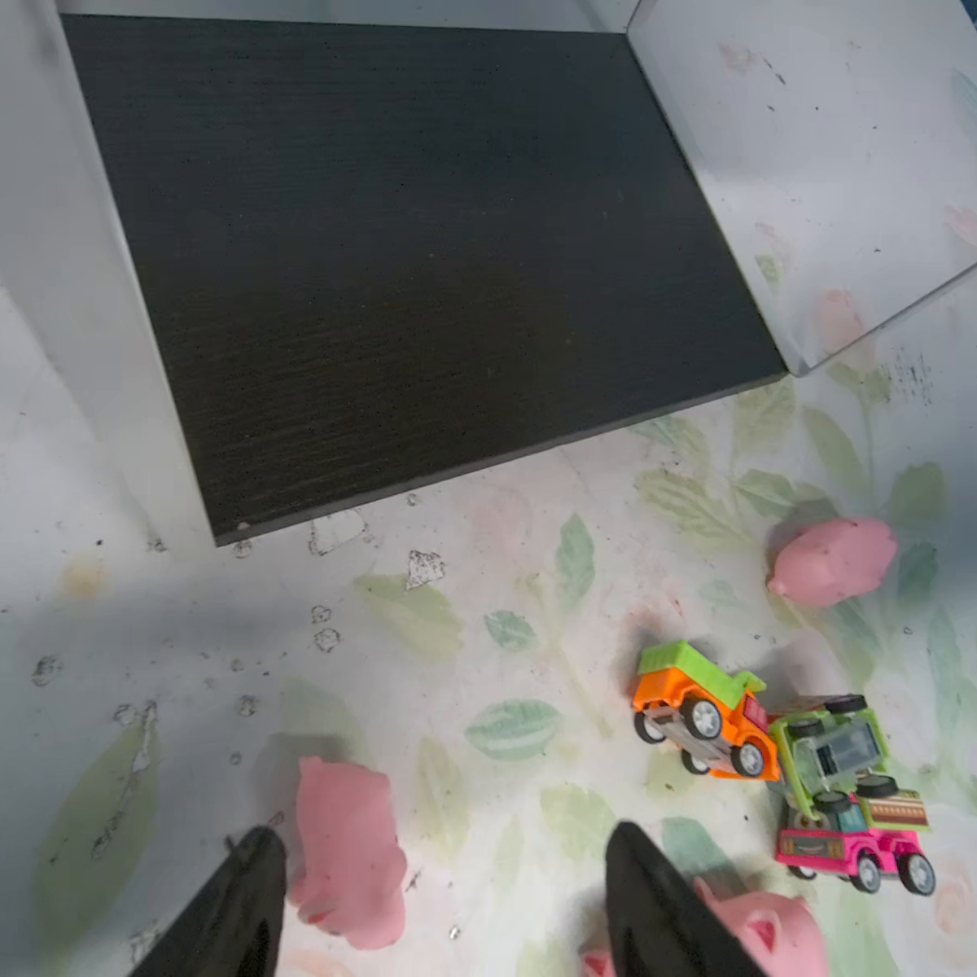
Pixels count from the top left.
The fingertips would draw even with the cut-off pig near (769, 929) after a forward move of four centimetres.
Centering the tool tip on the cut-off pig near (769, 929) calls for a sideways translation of ten centimetres right.
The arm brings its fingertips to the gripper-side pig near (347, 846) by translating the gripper three centimetres left, five centimetres down and three centimetres forward.
